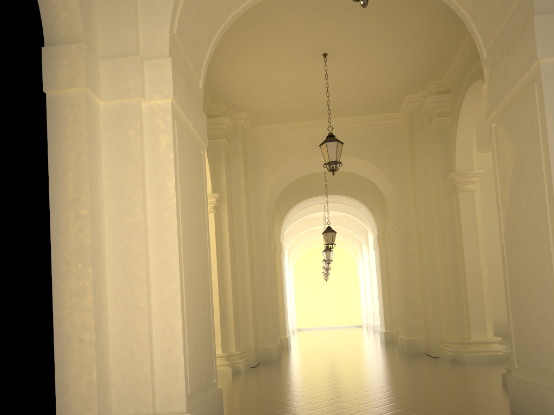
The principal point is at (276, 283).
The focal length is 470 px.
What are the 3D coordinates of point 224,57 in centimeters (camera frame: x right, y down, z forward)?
(-107, -459, 964)

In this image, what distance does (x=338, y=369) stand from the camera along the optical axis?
10.5m

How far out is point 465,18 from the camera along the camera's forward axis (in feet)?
19.4

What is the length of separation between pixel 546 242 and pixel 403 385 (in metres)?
3.99

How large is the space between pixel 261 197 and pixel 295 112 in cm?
244

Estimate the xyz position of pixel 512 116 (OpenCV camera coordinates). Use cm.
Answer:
(258, -183, 520)

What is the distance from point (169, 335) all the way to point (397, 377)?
541cm

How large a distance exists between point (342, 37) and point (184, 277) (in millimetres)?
6778

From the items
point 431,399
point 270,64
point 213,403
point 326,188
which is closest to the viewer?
point 213,403

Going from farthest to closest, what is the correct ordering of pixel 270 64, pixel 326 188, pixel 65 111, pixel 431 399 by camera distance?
pixel 326 188
pixel 270 64
pixel 431 399
pixel 65 111

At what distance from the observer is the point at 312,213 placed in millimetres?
22999

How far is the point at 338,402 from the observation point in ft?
22.4

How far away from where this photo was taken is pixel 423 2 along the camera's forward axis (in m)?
8.29

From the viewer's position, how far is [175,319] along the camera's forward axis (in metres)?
4.69

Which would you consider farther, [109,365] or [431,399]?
[431,399]

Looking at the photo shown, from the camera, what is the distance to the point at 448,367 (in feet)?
32.0

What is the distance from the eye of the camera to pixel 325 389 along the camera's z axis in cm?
803

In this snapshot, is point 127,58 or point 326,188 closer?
point 127,58

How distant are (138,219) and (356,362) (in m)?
8.26

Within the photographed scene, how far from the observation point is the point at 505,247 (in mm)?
5630

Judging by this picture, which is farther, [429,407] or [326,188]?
[326,188]

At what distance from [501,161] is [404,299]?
753 cm

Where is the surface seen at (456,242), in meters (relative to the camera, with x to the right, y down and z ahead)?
(4.18, -0.94, 11.03)
